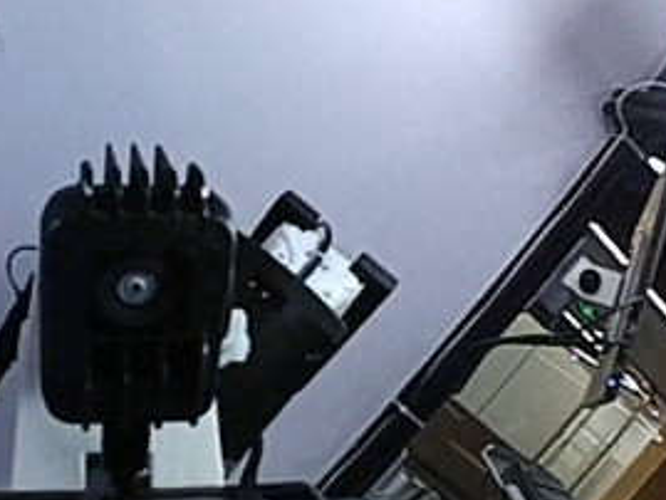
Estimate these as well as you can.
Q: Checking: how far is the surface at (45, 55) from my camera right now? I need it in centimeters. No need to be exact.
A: Depth: 67 cm.
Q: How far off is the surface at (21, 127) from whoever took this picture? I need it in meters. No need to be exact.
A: It's about 0.67 m away.
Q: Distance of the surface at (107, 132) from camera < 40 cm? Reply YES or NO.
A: NO
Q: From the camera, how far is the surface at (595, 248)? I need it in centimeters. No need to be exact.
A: Estimated at 83 cm.
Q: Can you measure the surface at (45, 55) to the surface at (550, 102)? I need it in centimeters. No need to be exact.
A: About 47 cm, straight-line.
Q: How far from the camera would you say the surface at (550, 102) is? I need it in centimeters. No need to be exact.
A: Approximately 80 cm.
